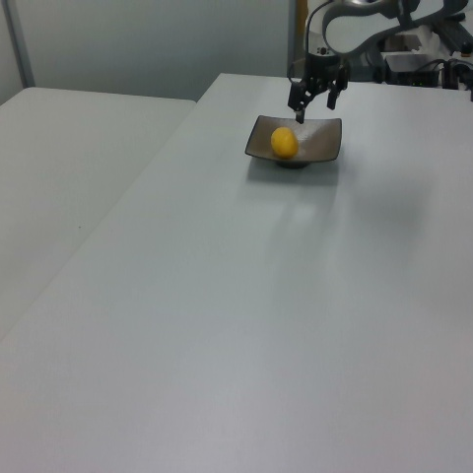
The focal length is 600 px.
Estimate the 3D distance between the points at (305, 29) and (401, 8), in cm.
25.3
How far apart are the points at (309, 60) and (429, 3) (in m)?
0.316
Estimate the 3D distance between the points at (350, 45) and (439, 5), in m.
0.160
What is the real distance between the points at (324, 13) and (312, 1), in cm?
3.3
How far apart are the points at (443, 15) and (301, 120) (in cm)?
42.1
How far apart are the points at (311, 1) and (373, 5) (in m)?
0.169
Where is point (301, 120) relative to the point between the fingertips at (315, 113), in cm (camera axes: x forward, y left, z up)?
-2.6, 3.9, -2.1
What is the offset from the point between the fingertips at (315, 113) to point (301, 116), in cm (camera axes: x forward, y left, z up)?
-3.4, 4.1, -1.4
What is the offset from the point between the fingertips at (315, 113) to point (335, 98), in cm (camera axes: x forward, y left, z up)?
-1.4, -4.2, 3.3
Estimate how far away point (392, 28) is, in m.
1.034
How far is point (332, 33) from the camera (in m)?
1.087
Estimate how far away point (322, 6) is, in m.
1.162
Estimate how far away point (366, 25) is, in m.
1.051
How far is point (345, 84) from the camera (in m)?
1.358
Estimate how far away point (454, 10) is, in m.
0.974
